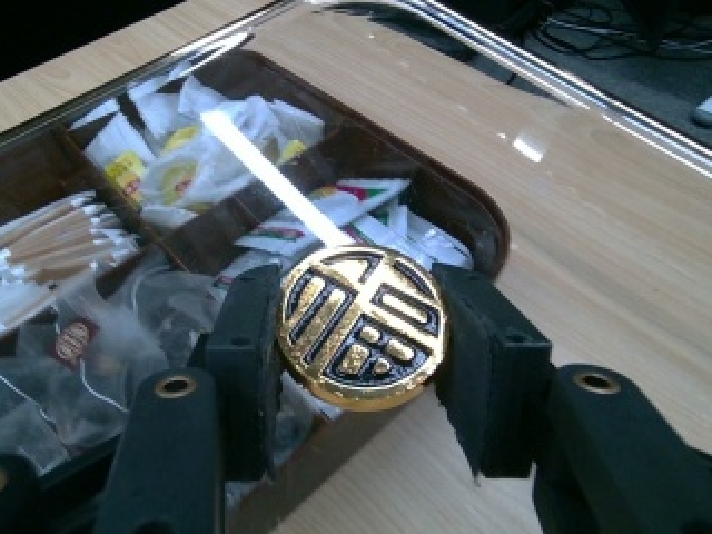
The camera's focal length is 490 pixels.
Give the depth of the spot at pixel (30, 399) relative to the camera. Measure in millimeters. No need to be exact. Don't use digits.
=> one hundred seventy-eight millimetres
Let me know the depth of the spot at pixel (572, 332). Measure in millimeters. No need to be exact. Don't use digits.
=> two hundred sixty-two millimetres
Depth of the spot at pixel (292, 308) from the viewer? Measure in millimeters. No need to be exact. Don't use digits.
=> ninety-five millimetres
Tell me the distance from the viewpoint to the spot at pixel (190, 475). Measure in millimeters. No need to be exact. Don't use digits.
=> fifty millimetres
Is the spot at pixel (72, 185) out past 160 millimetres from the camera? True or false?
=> true
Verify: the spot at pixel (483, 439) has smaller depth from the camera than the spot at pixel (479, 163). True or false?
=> true
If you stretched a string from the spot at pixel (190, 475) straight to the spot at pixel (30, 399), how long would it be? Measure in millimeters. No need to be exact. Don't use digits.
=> one hundred seventy-one millimetres
